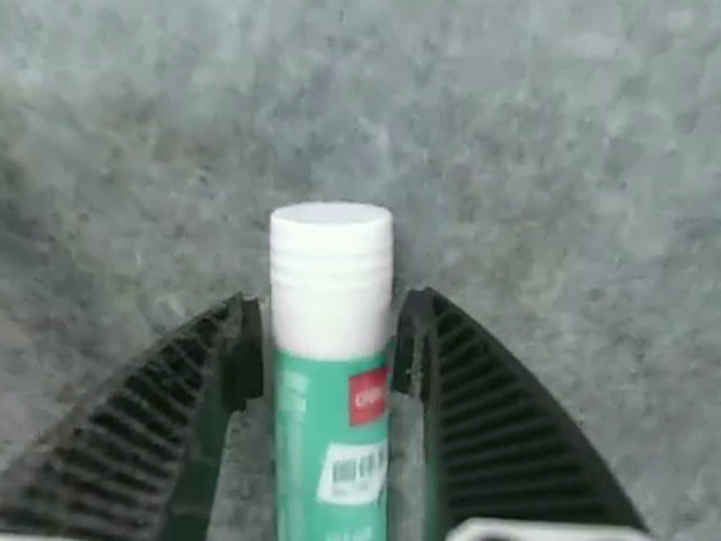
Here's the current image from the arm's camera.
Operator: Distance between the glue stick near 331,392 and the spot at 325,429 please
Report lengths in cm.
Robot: ~0.6 centimeters
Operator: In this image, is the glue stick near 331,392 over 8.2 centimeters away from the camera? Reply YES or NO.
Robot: YES
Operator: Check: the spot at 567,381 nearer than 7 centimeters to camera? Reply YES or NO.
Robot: NO
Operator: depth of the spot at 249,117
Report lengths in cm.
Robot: ~12.2 centimeters
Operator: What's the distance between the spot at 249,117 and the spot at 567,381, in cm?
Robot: ~7.3 centimeters
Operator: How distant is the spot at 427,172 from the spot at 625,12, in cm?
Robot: ~4.0 centimeters
